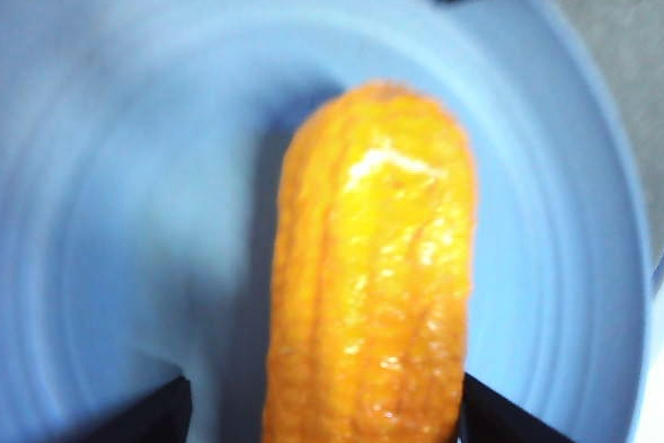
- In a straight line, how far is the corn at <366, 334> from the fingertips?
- 26 mm
